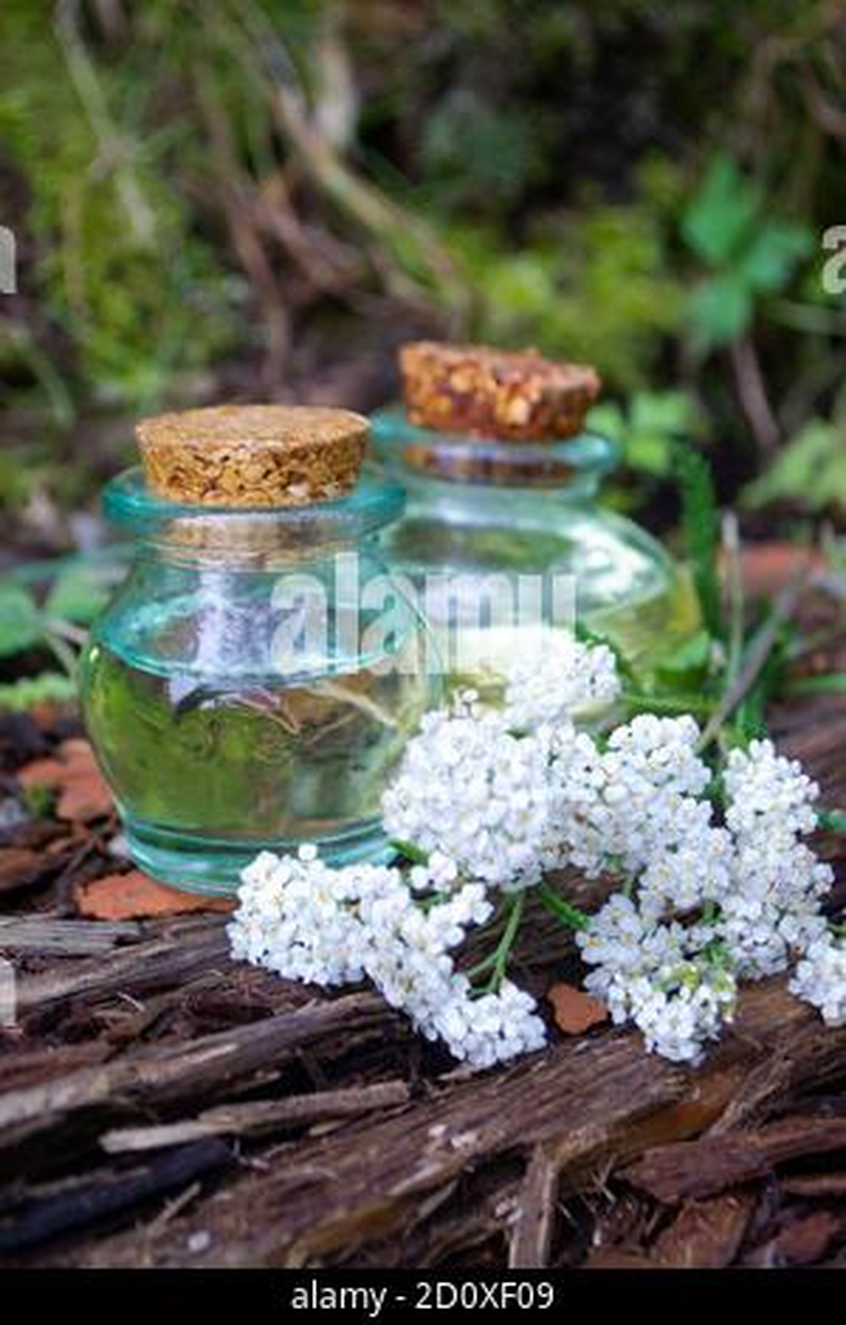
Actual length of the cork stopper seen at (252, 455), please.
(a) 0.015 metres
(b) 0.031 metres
b
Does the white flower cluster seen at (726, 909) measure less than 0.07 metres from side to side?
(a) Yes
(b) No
a
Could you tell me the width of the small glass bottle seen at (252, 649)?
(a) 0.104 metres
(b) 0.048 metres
b
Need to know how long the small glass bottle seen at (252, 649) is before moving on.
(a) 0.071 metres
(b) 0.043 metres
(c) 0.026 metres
a
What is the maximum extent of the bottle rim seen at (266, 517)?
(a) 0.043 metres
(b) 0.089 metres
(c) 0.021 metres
a
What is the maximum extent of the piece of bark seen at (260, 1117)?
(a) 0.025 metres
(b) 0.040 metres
b
